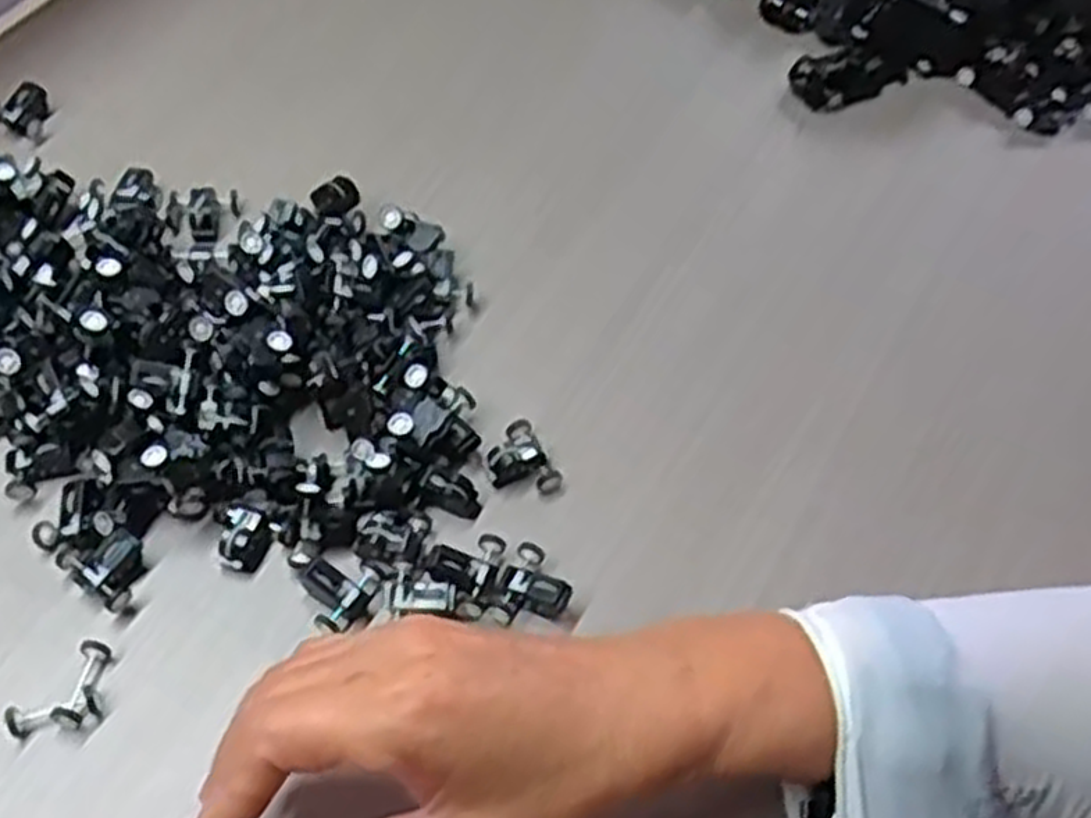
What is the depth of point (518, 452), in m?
0.42
